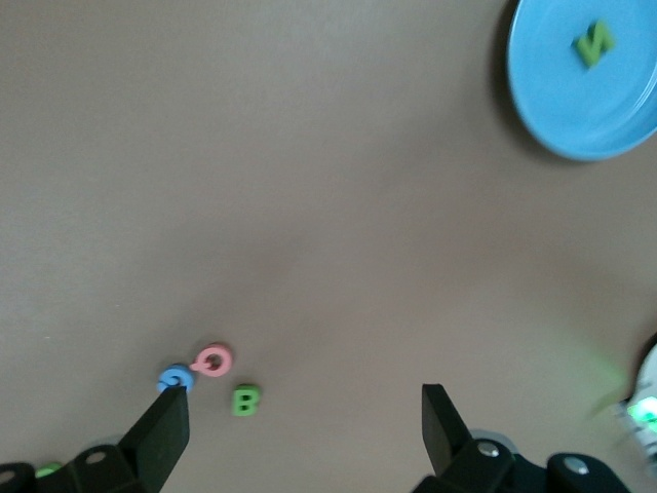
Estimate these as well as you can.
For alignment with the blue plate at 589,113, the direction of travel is right.
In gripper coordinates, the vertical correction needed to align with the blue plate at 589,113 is 16.6 cm up.
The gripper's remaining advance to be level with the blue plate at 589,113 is 24.5 cm.
